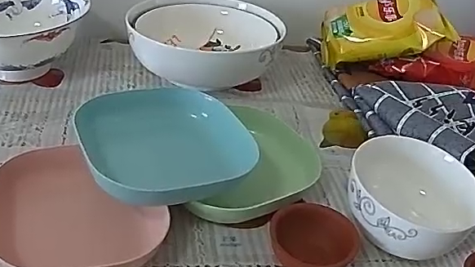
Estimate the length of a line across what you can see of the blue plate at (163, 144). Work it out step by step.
True span ≈ 14.1 cm
Edges: (85, 155), (251, 135)
Apparent span = sqrt((251 - 85)^2 + (155 - 135)^2) = 167 px
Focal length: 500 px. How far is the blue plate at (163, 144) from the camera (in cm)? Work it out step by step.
Distance from the camera = focal length * true span / apparent span = 500 * 14.1 / 167 = 42.2 cm
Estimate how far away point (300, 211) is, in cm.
40.0
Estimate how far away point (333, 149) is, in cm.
52.6
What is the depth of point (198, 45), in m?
0.672
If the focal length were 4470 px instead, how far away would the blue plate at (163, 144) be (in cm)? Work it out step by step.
Distance from the camera = focal length * true span / apparent span = 4470 * 14.1 / 167 = 377.4 cm
